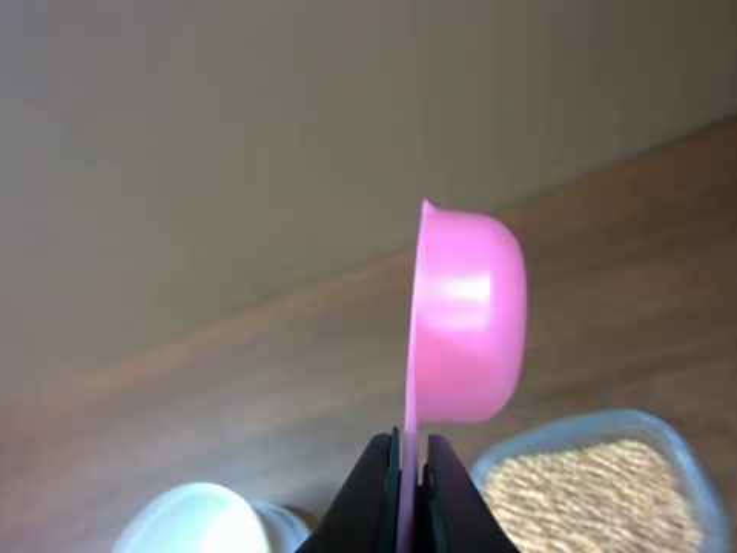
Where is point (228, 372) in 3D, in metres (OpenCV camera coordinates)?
(-0.176, 0.121, 0.646)

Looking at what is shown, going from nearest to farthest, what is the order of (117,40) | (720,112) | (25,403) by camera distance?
(117,40) < (720,112) < (25,403)

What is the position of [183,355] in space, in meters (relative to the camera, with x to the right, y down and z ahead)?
(-0.250, 0.108, 0.699)

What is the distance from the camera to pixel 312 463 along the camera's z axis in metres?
0.526

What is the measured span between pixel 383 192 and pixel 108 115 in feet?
0.880

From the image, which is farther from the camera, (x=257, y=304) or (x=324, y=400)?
(x=257, y=304)

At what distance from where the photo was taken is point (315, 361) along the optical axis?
59.4 cm

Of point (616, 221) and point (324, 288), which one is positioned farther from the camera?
point (324, 288)

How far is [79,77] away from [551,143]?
0.447 metres

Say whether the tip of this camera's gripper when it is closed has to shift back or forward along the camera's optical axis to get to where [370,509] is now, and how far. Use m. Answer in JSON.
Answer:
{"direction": "back", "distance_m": 0.030}

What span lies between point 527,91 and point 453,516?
48.6 cm

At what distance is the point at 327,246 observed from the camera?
2.008ft

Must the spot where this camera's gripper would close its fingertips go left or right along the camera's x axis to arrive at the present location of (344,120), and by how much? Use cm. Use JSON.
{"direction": "left", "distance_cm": 3.0}

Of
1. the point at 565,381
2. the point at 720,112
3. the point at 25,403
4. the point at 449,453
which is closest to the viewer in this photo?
the point at 449,453

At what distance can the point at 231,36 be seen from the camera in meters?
0.409

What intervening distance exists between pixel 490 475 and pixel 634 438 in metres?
0.115

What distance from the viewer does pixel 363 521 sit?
62 millimetres

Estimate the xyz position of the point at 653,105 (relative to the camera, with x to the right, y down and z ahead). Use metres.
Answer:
(0.302, -0.182, 0.500)

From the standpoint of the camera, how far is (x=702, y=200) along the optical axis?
48.5cm

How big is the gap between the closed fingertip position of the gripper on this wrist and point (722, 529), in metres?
0.320

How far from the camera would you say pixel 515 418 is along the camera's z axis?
1.496 feet

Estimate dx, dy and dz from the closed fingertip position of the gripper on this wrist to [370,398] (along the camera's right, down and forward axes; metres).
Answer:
(-0.005, 0.096, 0.442)

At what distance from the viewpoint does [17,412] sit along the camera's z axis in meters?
0.793

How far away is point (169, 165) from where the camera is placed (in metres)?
0.497

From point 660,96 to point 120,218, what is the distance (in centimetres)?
58.1

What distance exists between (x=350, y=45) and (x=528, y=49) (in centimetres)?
16.2

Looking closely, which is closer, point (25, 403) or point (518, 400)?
point (518, 400)
